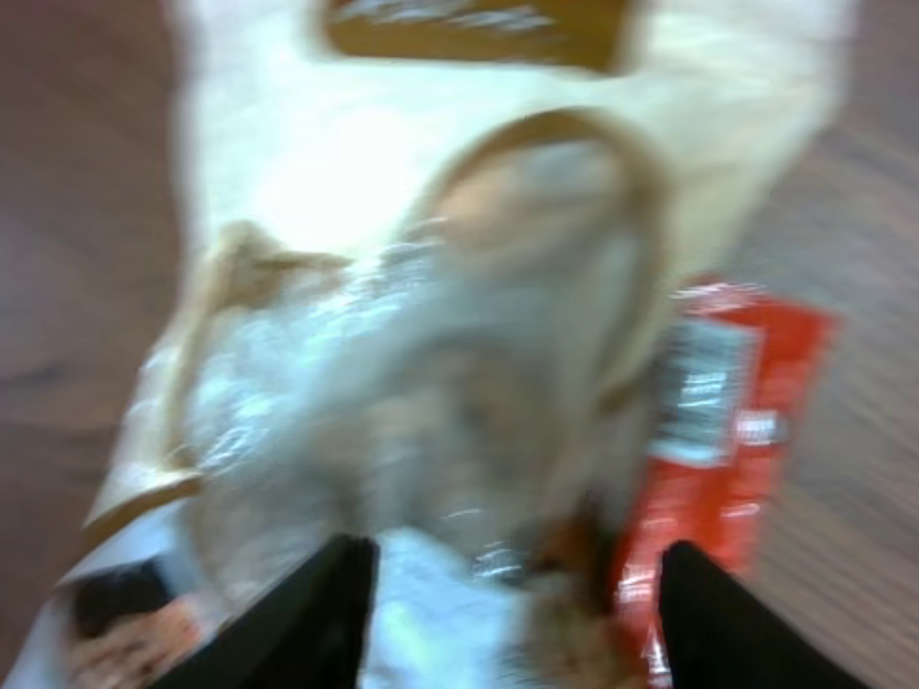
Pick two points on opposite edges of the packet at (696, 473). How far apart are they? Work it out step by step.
Physical size ≈ 8.9 cm
Edge pixels: (635, 647), (762, 292)
Apparent size = √((762 - 635)² + (647 - 292)²) = 377 px
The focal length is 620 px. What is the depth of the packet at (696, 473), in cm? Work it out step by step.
Depth = focal length · physical size / apparent size = 620 · 8.9 / 377 = 14.6 cm
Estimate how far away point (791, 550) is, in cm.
15.1
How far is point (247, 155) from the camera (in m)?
0.142
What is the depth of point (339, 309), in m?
0.142
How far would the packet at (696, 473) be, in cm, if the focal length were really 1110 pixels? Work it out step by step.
Depth = focal length · physical size / apparent size = 1110 · 8.9 / 377 = 26.2 cm
